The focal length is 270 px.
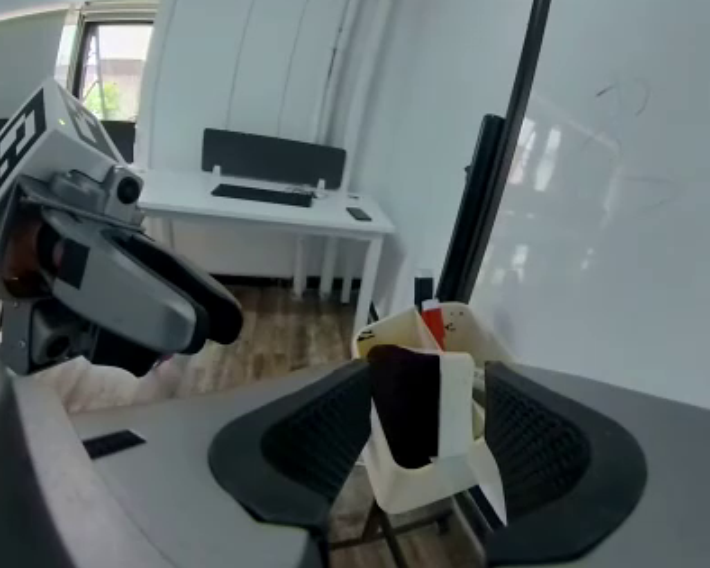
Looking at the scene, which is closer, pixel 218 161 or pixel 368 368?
pixel 368 368

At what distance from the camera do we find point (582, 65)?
91 millimetres

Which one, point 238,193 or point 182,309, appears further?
point 238,193

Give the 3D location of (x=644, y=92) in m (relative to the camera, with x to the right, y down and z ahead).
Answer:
(0.136, -0.089, 0.061)

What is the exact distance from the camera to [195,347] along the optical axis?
0.121m

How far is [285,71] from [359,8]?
0.564 metres

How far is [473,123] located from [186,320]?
916mm

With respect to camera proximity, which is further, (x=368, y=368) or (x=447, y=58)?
(x=447, y=58)

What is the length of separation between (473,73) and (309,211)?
0.869 meters

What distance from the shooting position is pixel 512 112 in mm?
156

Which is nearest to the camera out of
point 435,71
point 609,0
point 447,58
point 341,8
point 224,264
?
point 609,0

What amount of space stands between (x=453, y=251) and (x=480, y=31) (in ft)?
3.261

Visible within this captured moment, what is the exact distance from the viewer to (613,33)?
64 millimetres

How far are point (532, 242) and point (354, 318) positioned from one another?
5.567 feet

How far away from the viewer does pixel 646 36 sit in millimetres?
48

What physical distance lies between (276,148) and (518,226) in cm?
152.1

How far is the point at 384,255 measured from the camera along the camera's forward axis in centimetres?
157.5

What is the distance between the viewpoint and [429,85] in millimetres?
1011

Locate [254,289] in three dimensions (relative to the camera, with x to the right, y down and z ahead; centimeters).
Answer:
(-69.1, 4.8, 194.1)

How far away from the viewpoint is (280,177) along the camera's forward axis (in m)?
1.476

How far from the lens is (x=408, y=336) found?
8.56 inches

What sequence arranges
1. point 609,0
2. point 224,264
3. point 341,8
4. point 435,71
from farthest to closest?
1. point 224,264
2. point 341,8
3. point 435,71
4. point 609,0

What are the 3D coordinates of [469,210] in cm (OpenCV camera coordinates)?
(9.6, -6.2, 21.0)
